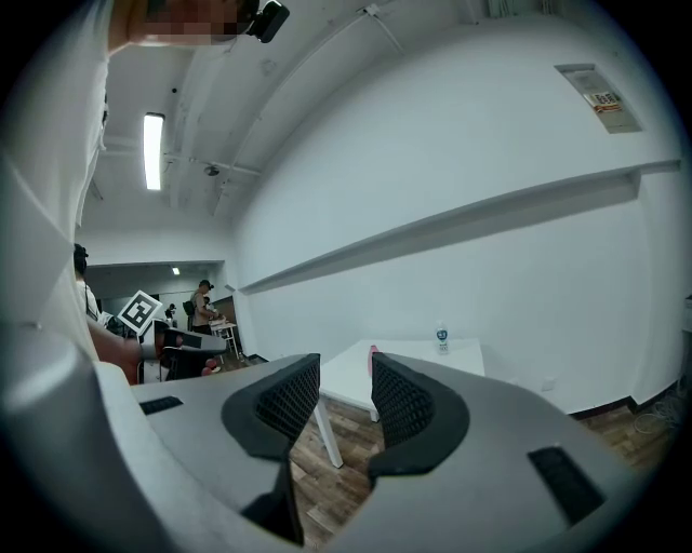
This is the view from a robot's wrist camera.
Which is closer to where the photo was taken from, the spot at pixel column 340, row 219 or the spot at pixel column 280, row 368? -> The spot at pixel column 280, row 368
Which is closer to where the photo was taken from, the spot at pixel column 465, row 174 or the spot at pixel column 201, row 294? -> The spot at pixel column 465, row 174
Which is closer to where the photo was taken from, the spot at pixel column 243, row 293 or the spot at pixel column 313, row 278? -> The spot at pixel column 313, row 278
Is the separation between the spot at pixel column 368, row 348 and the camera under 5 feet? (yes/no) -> Yes
